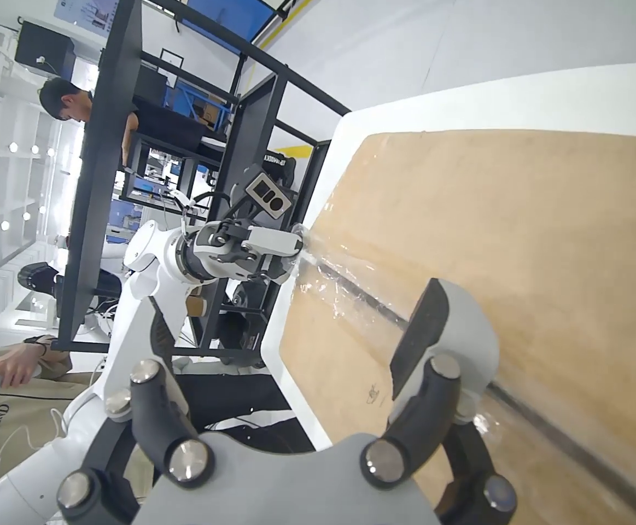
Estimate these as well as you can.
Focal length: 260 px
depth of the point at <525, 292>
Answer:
12.8 cm.
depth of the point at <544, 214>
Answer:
12.8 cm.
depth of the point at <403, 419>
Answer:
6.7 cm.
